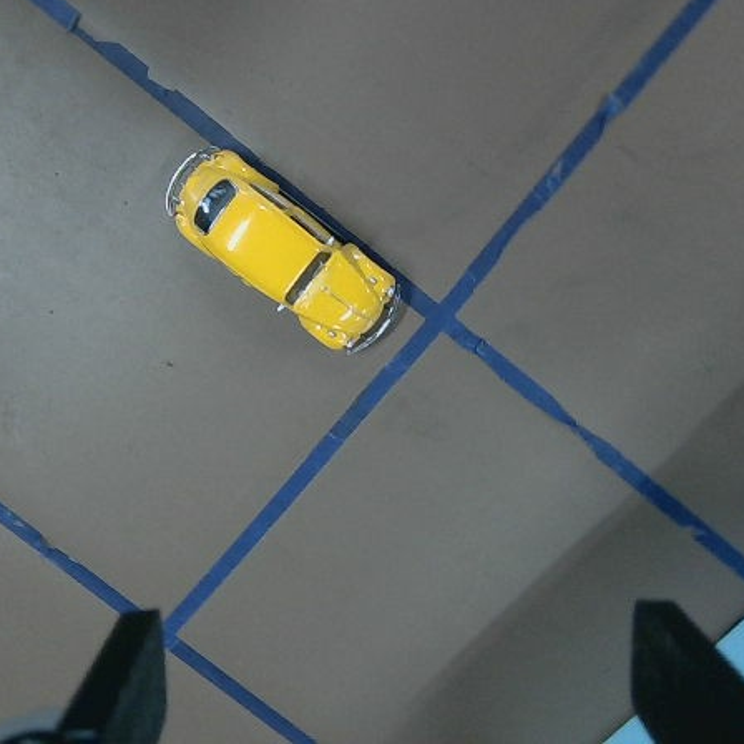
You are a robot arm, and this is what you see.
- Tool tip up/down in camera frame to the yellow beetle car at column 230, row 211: Up.
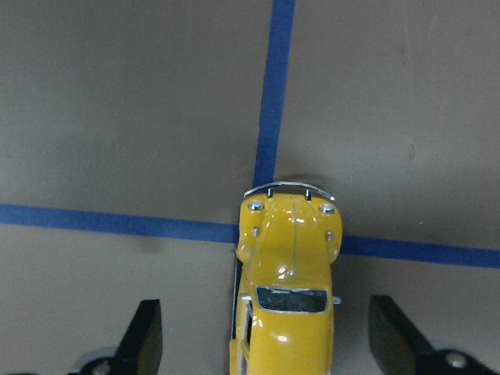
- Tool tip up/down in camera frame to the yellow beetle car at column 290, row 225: Up.
